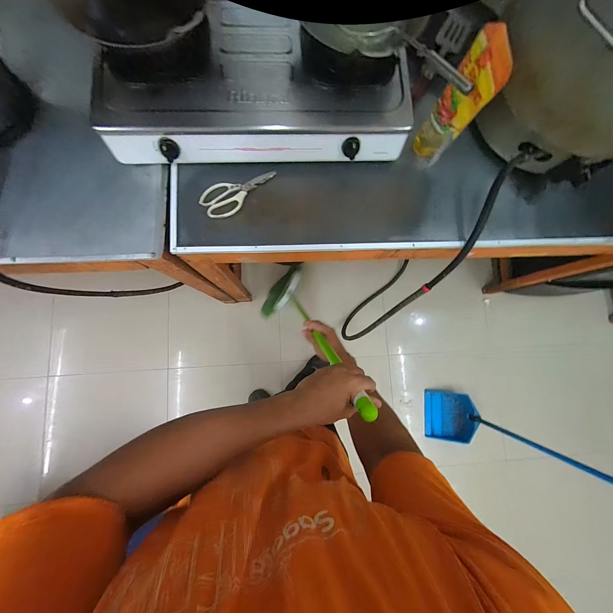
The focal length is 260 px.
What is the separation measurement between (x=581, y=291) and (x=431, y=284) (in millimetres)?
1734

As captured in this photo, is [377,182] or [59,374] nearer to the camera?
[377,182]

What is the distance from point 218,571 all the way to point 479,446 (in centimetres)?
167.8

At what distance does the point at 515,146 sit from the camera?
24.92 inches

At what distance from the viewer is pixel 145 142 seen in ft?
1.856

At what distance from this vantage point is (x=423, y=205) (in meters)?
0.760

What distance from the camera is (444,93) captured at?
22.55 inches

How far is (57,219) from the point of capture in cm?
64.5

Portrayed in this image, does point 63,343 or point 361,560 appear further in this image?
point 63,343

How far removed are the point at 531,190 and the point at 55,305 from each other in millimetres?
2184

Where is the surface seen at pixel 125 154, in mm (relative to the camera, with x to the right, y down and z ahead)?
(-397, -334, 578)

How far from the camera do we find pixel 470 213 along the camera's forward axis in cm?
69.7

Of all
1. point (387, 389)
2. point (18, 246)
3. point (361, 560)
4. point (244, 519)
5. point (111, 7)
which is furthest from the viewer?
point (387, 389)

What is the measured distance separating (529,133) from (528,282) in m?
1.022

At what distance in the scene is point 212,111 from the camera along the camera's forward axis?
1.875 feet

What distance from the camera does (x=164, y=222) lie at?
2.101 feet

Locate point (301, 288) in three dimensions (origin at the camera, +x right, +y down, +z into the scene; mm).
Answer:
(-30, -107, 1567)

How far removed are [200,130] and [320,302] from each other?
1110mm

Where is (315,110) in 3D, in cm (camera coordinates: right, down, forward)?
(1.9, -43.4, 58.3)

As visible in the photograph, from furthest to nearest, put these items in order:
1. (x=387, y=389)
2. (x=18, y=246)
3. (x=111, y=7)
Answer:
(x=387, y=389), (x=18, y=246), (x=111, y=7)

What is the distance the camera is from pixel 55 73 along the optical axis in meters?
0.665

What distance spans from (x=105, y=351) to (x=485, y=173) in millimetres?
2039
